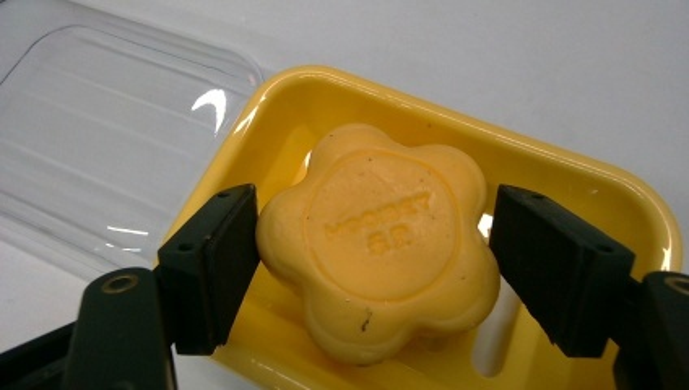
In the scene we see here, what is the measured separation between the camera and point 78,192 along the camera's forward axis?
14.3 centimetres

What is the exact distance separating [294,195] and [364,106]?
0.048 meters

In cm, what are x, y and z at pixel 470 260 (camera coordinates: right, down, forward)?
(3.0, 1.5, 8.3)

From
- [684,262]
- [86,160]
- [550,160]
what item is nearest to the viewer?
[550,160]

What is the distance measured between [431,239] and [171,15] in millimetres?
170

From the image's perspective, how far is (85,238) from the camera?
137mm

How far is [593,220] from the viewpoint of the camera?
4.23 inches

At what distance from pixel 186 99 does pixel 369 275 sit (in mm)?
122

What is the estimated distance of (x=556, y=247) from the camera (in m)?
0.070

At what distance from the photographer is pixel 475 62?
6.15 inches

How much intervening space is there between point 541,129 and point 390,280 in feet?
0.348

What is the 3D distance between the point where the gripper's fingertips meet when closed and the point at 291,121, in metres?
0.044

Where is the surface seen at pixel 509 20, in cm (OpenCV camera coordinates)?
(7.7, -8.2, 16.3)

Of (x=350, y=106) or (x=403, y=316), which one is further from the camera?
(x=350, y=106)

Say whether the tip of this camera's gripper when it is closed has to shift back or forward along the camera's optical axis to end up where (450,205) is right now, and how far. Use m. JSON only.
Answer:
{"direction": "back", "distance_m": 0.029}

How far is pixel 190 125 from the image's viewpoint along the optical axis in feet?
0.496

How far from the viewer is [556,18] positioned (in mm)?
162

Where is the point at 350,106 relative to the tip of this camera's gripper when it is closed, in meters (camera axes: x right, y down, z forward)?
(-0.007, -0.038, 0.004)

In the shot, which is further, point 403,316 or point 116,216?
point 116,216

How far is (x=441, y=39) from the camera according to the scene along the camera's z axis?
0.528ft

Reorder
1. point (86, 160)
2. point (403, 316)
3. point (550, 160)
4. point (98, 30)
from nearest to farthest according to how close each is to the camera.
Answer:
point (403, 316) → point (550, 160) → point (86, 160) → point (98, 30)

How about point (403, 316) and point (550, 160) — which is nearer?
point (403, 316)

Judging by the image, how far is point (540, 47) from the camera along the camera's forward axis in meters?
0.157

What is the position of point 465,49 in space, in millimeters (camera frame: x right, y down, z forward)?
(55, -66, 159)

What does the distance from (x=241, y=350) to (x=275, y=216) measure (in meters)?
0.037

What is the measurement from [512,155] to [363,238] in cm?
5.8

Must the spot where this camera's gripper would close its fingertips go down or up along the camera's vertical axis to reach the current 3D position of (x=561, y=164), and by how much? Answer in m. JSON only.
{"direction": "up", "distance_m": 0.017}
